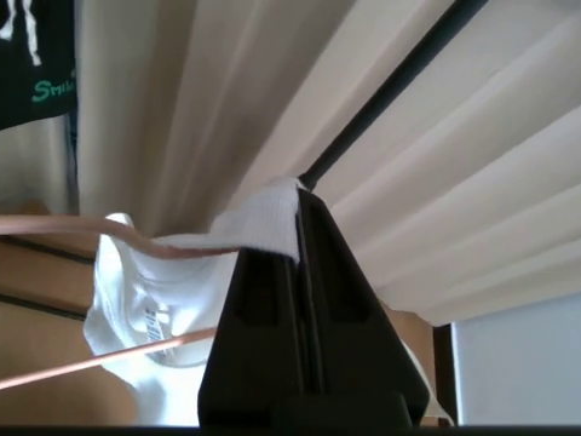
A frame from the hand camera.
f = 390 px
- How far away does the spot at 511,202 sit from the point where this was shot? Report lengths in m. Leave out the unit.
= 0.877
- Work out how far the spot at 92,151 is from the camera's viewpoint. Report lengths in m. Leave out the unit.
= 0.843
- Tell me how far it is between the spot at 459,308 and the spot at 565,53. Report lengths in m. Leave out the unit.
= 1.043
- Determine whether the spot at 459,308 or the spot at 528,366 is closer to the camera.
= spot at 528,366
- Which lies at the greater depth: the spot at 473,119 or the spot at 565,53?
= spot at 473,119
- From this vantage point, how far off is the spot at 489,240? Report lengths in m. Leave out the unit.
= 1.022
